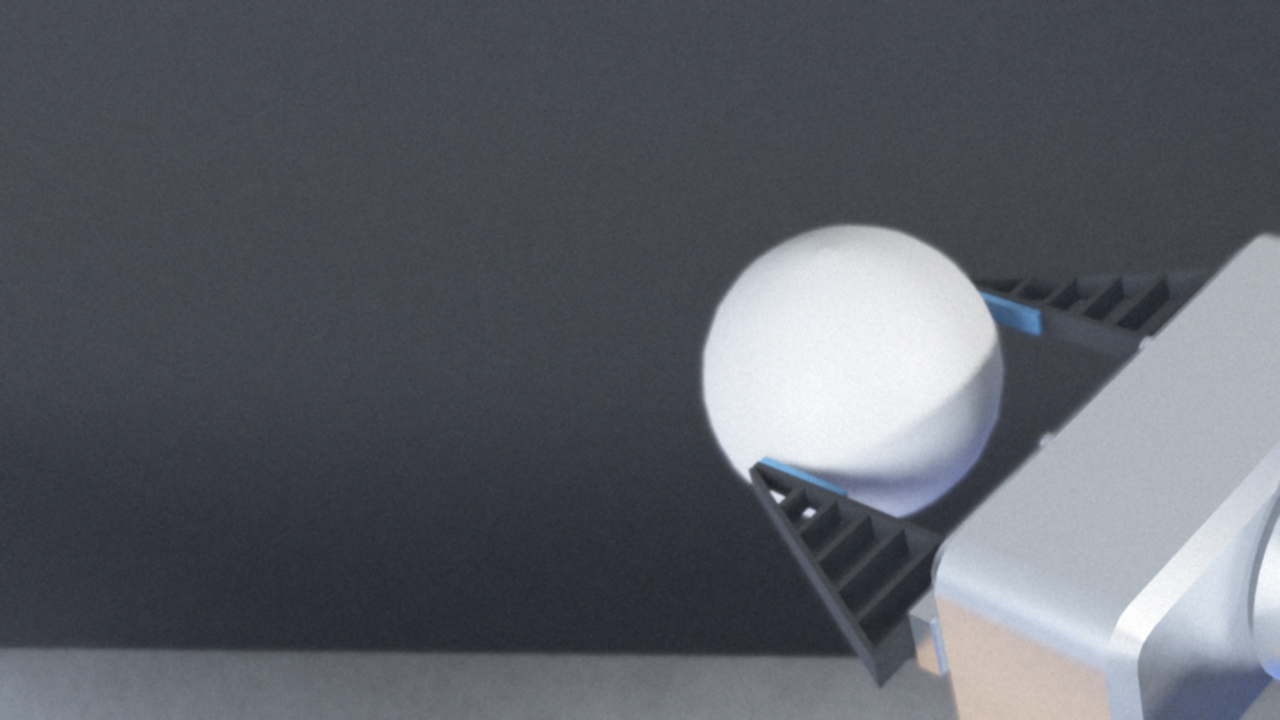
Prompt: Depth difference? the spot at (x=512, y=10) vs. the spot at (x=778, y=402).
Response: 30.2 cm.

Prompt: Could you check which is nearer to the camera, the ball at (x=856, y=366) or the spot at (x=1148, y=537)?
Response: The spot at (x=1148, y=537).

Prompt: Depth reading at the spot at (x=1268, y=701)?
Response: 136.6 cm.

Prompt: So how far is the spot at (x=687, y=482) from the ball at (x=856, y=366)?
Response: 69.3 cm.

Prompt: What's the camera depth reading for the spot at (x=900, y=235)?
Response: 43.9 cm.

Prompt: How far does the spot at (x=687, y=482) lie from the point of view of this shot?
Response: 110.3 cm.

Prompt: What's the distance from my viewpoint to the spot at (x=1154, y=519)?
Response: 35.1 cm.

